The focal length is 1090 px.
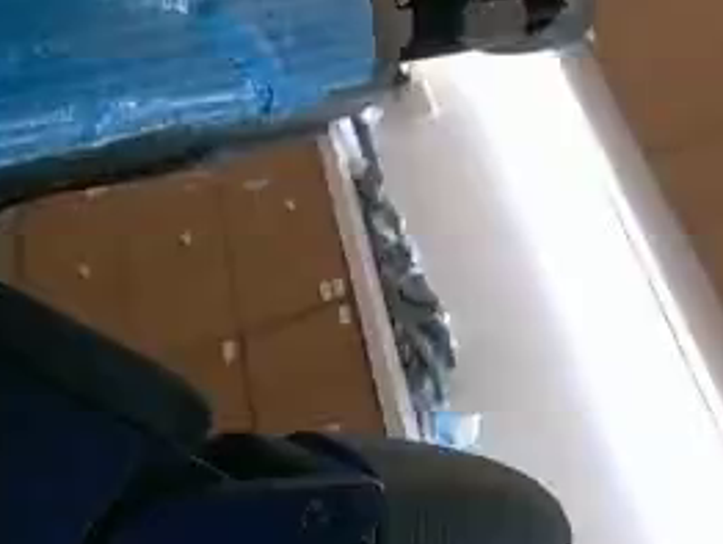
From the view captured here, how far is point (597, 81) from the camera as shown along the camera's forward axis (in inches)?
109.18

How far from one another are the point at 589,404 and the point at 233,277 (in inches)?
33.89

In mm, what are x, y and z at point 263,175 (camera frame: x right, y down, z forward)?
(-233, -229, 2632)

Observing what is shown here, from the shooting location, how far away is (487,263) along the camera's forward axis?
2.815 m

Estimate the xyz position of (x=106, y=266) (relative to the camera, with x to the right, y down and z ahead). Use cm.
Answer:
(-58.4, -1.0, 251.5)

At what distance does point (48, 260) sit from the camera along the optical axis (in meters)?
2.556

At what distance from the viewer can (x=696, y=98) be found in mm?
2627

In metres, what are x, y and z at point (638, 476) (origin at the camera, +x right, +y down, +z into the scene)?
(0.604, 0.445, 2.318)

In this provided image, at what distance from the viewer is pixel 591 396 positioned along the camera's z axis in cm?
247.9

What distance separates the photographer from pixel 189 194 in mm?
2625

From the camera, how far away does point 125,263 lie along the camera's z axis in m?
2.512

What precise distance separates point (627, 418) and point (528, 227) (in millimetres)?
643

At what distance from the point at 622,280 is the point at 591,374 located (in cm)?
27.8

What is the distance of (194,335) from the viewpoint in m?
2.345

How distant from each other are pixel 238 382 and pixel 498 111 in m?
1.316

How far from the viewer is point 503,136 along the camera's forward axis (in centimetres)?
308.5
